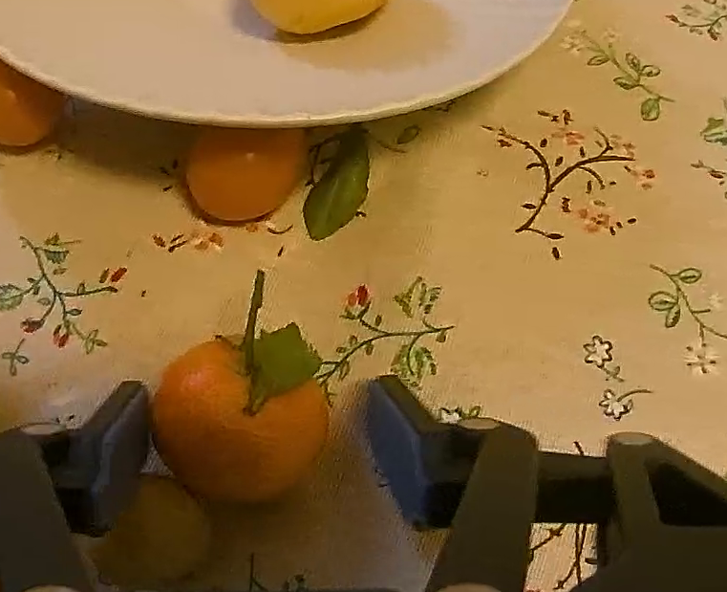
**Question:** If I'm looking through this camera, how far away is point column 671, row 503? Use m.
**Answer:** Its depth is about 0.083 m.

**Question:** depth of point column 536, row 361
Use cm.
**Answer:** I'd estimate 17.7 cm.

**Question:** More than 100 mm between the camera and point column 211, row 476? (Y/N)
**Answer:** Y

